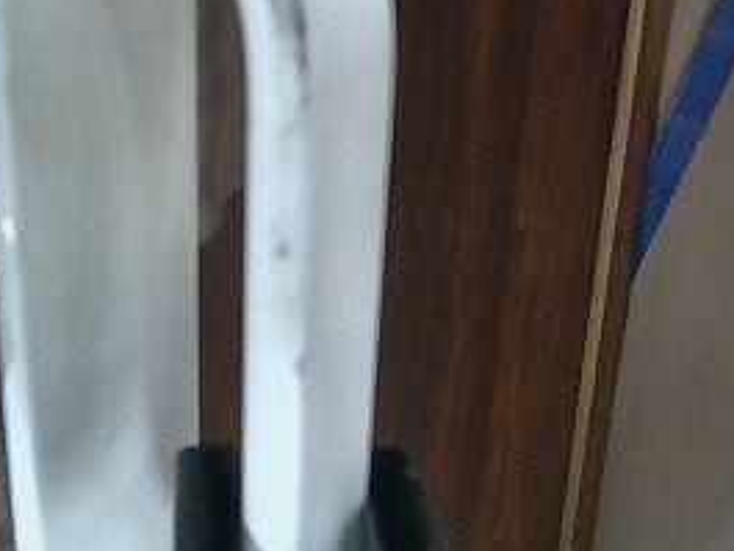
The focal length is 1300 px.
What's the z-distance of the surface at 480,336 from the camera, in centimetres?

24.3 cm.

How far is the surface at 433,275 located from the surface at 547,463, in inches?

3.2 in.

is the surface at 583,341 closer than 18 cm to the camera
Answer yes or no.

No.

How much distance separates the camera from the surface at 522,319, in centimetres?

25.5 cm.

